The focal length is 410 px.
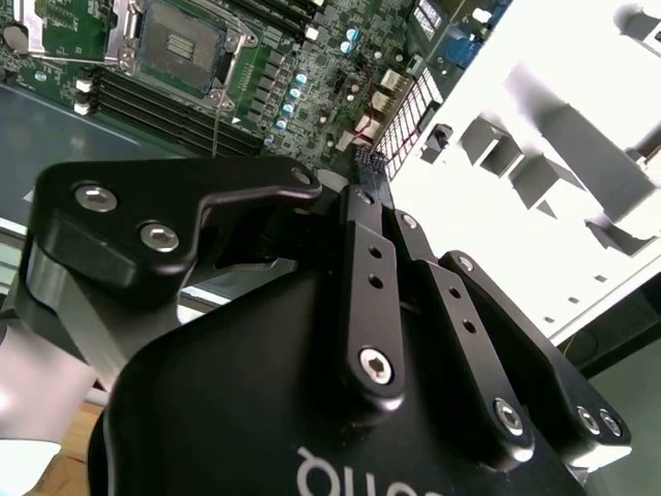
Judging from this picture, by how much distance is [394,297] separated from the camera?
8.8 centimetres

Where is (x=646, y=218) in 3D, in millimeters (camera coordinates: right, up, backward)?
(187, 16, -238)

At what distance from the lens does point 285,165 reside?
0.385ft

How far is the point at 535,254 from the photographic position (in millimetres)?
442

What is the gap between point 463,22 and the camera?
0.634 feet

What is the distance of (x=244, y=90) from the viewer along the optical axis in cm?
32.7

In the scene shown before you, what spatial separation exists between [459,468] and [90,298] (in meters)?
0.070

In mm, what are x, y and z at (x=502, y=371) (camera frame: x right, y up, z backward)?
(36, -26, -84)

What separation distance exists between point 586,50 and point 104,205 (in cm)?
36.4

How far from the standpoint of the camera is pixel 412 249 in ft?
0.388

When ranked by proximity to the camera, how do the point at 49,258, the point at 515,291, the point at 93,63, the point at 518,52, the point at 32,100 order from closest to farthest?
the point at 49,258 < the point at 518,52 < the point at 93,63 < the point at 32,100 < the point at 515,291

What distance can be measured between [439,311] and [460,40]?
0.153m

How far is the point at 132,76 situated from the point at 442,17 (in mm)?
243

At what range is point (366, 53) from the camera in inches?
12.00

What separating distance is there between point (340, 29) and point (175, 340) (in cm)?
29.1

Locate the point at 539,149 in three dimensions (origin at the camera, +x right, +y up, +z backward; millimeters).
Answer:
(188, 86, -361)

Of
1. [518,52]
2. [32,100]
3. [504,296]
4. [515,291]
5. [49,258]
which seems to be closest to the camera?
[49,258]

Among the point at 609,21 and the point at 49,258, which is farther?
the point at 609,21

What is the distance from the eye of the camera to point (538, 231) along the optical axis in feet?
1.388

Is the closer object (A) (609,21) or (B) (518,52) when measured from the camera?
(B) (518,52)

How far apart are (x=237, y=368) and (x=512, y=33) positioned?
16.3 centimetres

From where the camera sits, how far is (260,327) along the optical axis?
74mm
